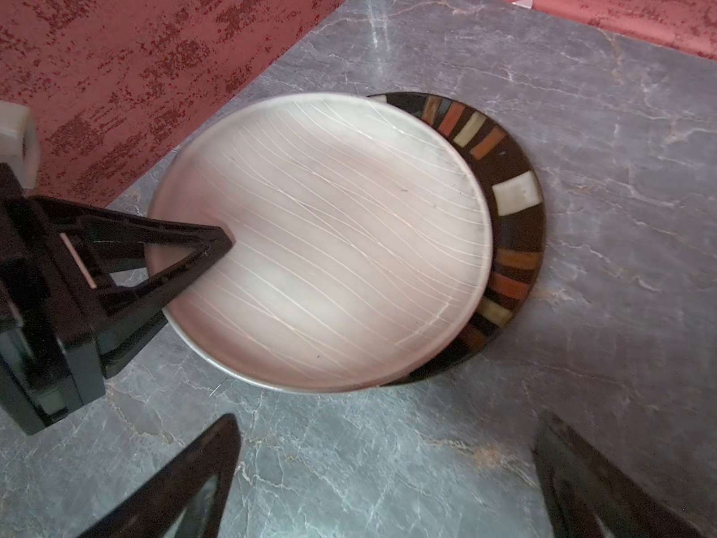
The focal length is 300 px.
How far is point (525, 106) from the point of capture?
25.2 centimetres

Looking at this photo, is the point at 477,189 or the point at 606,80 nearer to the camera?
the point at 477,189

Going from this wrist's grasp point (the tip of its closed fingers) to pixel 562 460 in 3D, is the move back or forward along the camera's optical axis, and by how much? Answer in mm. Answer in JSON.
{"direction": "back", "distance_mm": 22}

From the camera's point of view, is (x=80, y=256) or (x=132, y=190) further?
(x=132, y=190)

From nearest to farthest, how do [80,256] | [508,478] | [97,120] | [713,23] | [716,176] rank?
[80,256]
[508,478]
[716,176]
[713,23]
[97,120]

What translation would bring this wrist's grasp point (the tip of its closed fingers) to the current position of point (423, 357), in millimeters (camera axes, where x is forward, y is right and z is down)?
(64, 29, -4)

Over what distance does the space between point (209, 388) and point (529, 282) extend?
225 mm

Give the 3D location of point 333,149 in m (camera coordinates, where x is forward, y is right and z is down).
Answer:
(0.226, -0.018, -0.084)

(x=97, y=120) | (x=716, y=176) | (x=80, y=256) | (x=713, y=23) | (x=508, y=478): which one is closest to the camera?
(x=80, y=256)

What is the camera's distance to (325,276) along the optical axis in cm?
19.6

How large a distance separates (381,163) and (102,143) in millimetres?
319

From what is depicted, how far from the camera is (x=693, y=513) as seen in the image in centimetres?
13.9

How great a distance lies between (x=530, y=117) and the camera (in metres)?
0.247

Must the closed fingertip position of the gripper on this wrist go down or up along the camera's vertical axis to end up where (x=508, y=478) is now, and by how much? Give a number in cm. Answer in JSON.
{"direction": "down", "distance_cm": 6.0}

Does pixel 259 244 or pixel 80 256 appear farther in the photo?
pixel 259 244

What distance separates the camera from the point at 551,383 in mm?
174

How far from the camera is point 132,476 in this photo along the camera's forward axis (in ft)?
0.708

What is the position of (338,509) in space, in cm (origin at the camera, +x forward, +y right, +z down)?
(17.9, -1.1, 12.9)

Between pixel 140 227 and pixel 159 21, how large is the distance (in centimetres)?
28.6

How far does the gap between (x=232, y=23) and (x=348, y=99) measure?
24.9 cm

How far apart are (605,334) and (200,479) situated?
8.44 inches

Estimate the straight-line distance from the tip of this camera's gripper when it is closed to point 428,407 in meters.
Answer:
0.103

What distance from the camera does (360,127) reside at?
228 mm

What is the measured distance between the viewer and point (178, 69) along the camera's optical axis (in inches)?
13.84

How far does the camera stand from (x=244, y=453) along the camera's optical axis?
7.99 inches

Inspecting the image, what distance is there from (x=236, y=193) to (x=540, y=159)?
0.231 metres

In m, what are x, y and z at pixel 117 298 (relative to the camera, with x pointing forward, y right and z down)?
(0.132, -0.098, 0.011)
